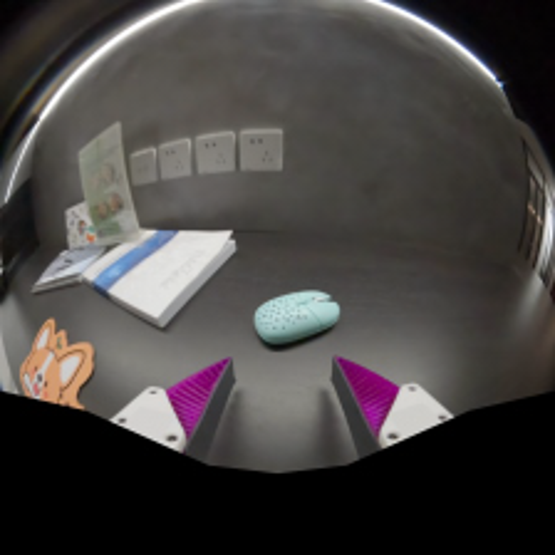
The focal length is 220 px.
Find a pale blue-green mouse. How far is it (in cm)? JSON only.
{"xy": [288, 318], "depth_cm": 23.6}
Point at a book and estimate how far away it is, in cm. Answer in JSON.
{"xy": [152, 276], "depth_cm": 31.2}
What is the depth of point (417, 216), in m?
0.429
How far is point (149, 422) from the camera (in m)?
0.064
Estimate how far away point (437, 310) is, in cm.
27.5
